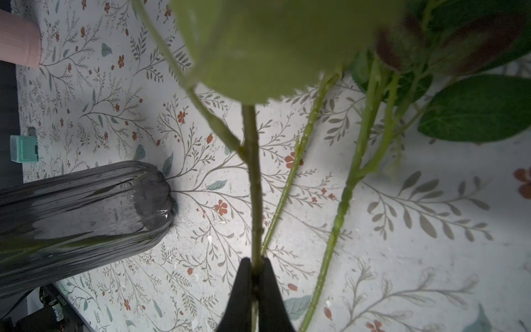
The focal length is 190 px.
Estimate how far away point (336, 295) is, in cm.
14.6
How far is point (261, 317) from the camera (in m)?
0.062
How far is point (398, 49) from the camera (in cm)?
8.8
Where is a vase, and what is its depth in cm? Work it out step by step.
Location: (86, 207)
Edges: (64, 175), (93, 268)
Size in the image = sqrt((93 - 64)^2 + (268 - 175)^2) = 97 px
Real size: about 8.7 cm
Depth = focal length * real size / size in the image = 190 * 8.7 / 97 = 17.0 cm
